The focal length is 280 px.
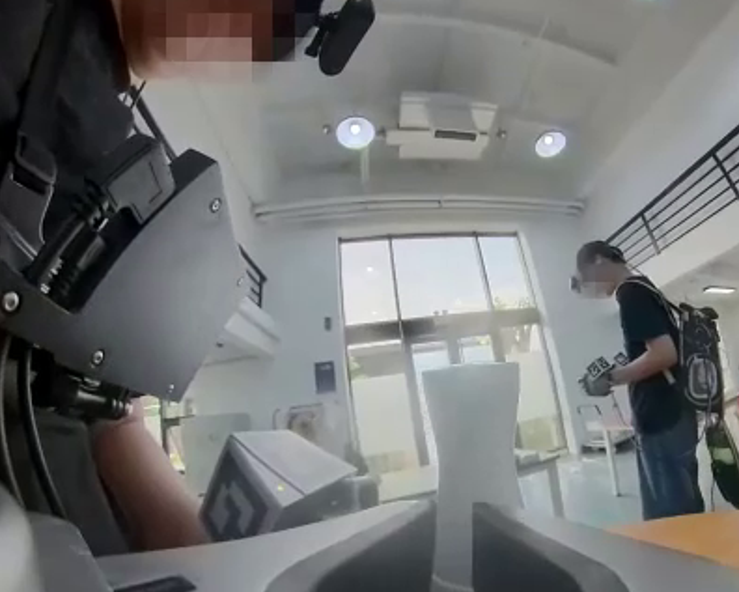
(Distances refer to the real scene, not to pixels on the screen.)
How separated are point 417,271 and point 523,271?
280.2cm

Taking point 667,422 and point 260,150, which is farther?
point 260,150

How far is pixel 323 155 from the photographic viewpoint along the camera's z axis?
264.65 inches

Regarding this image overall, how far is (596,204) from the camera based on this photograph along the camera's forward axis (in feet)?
18.943

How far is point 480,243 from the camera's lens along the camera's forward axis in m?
7.024

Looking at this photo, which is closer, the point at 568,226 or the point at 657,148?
the point at 657,148

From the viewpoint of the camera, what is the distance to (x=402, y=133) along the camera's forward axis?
548.3 centimetres

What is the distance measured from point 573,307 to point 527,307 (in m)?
1.208

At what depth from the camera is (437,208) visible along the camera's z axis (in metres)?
6.598

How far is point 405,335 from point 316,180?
4.313 meters

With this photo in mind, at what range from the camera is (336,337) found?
19.390 feet

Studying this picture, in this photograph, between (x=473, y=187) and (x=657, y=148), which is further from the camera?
(x=473, y=187)

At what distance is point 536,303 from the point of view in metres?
6.132

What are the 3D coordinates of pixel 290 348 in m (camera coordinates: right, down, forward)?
(-1.629, 1.012, 5.829)

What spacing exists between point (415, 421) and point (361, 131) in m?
5.726

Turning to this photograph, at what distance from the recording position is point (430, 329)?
6192 mm

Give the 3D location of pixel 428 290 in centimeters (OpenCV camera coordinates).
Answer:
(134.4, -15.3, 655.6)

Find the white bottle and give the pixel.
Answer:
(471, 441)
